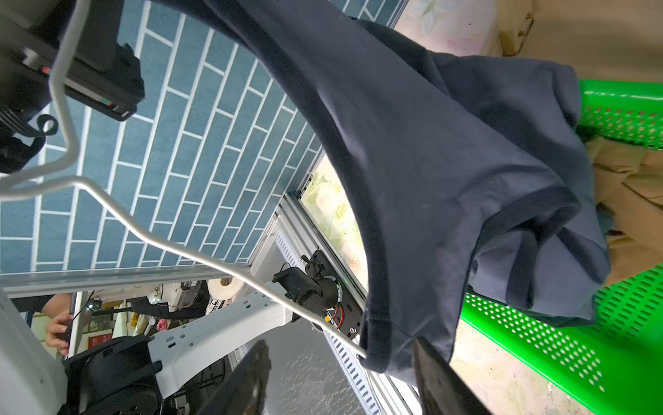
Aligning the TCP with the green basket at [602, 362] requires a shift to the right.
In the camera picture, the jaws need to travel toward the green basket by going down.
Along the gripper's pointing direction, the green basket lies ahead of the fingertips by 0.097 m.
